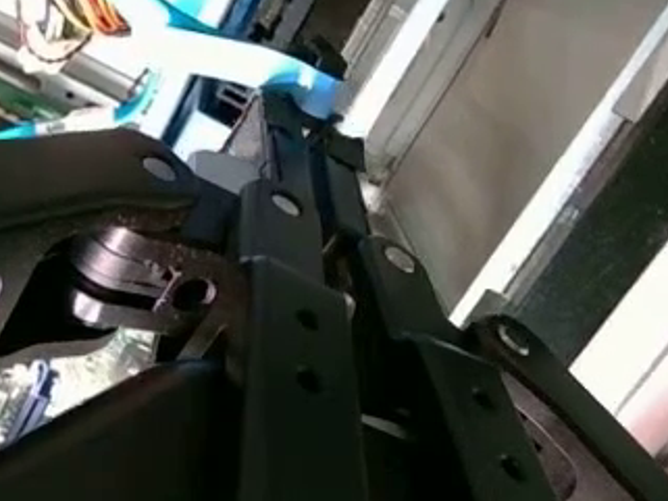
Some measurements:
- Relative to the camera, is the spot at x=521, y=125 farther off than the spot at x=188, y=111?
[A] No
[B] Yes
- [B] Yes
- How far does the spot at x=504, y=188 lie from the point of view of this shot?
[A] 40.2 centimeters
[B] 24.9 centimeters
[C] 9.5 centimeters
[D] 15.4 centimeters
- [B] 24.9 centimeters
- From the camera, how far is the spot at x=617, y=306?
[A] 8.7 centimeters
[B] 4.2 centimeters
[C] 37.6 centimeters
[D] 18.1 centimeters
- [D] 18.1 centimeters
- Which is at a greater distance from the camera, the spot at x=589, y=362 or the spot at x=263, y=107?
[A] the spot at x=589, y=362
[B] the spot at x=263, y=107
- [A] the spot at x=589, y=362
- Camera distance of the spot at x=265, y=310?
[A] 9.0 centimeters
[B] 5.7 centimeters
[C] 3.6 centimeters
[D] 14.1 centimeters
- [A] 9.0 centimeters
